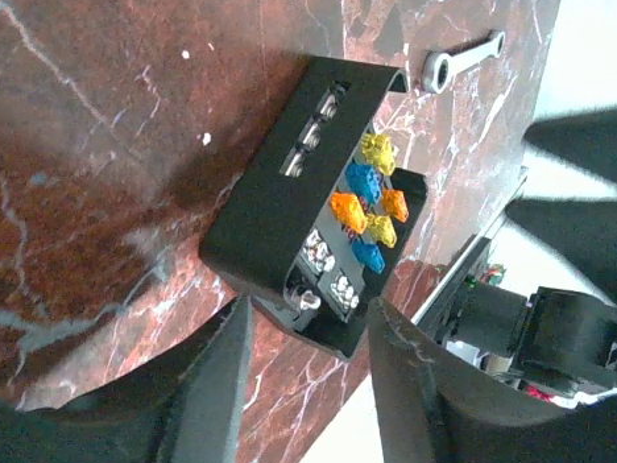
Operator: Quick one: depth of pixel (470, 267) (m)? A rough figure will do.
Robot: Looks like 0.50 metres.
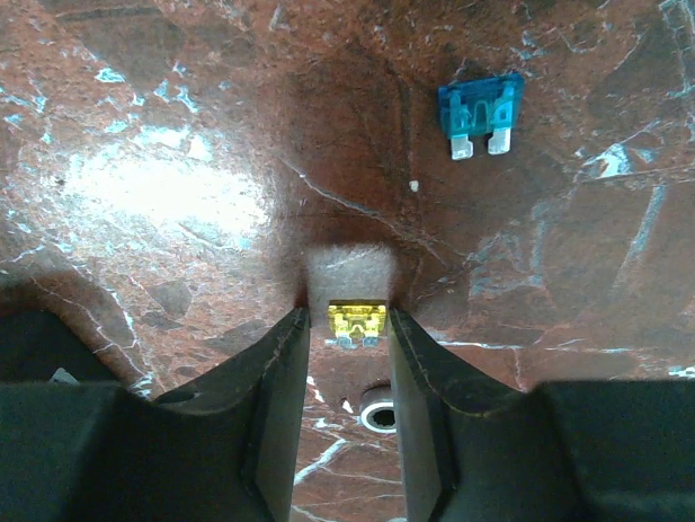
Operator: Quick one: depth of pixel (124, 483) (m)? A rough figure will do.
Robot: Looks like 0.04 metres.
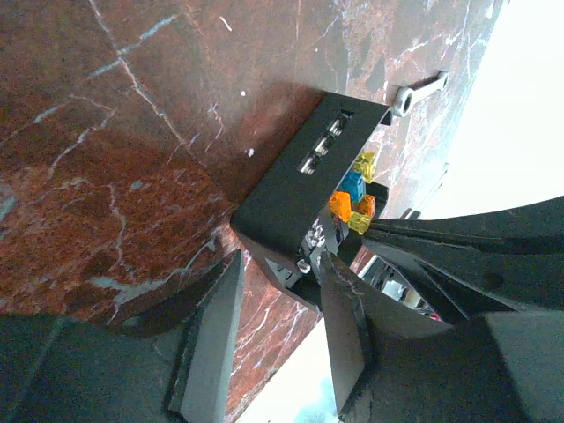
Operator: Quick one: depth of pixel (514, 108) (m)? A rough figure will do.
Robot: Looks like 0.55 metres.
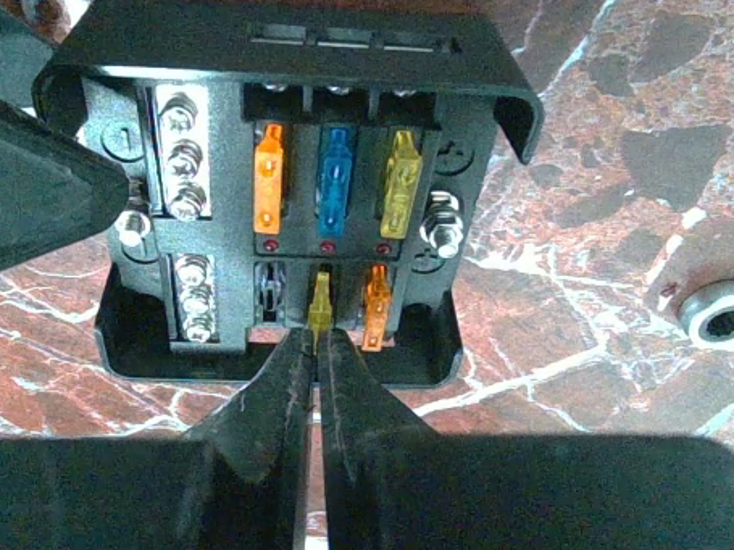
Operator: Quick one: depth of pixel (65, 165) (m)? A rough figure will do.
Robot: Looks like 0.10 metres.
